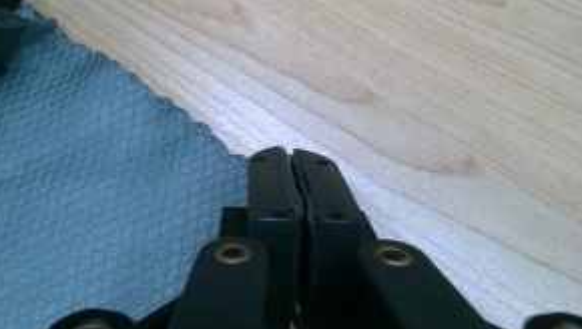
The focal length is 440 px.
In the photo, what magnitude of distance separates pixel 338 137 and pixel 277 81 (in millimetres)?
25

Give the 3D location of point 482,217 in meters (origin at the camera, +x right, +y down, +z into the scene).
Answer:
(0.049, 0.014, 0.116)

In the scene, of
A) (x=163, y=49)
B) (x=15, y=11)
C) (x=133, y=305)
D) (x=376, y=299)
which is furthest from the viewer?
(x=163, y=49)

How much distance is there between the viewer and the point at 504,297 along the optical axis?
0.108 m

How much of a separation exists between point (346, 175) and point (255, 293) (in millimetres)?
63

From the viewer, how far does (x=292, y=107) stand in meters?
0.126

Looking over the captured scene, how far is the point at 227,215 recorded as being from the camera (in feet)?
0.276

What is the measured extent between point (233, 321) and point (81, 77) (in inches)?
3.34

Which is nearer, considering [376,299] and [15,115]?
[376,299]

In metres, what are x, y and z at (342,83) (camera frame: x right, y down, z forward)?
(0.015, -0.024, 0.131)

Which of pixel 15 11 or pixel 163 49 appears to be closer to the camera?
pixel 15 11

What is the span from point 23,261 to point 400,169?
0.094 m

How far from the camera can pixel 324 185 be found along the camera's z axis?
8.4cm

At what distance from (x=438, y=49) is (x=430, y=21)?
0.037 feet

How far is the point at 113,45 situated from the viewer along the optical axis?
13.2cm

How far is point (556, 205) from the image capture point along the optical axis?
0.119 metres

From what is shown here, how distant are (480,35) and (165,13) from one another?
0.326 ft

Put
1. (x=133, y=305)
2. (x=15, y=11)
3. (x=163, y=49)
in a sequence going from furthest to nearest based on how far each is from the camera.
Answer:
(x=163, y=49) > (x=15, y=11) > (x=133, y=305)

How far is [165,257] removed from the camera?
0.091 metres

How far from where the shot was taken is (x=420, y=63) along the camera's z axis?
13.5 cm

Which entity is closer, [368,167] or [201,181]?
[201,181]

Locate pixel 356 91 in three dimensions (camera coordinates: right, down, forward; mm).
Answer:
(19, -21, 130)

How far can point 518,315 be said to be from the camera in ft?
0.349
